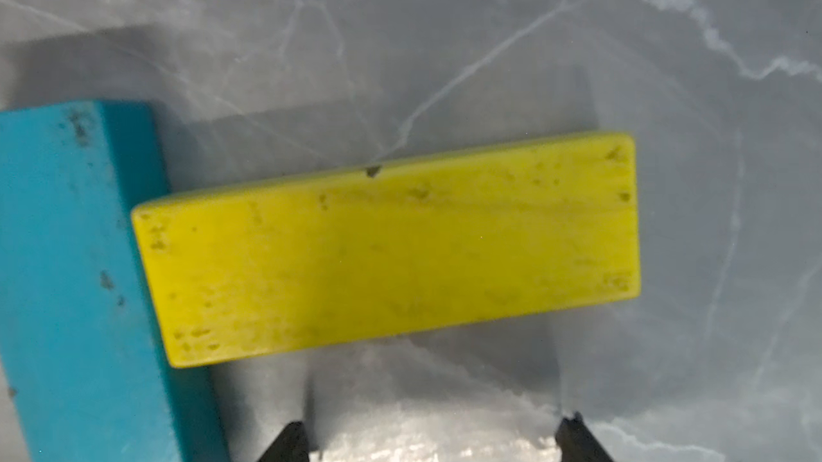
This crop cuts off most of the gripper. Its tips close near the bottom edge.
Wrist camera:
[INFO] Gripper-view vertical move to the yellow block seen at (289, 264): up
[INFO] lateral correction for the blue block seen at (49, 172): left
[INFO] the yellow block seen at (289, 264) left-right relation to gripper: left
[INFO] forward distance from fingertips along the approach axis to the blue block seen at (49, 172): 0.2 inches
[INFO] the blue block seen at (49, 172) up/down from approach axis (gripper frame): 2.3 inches up
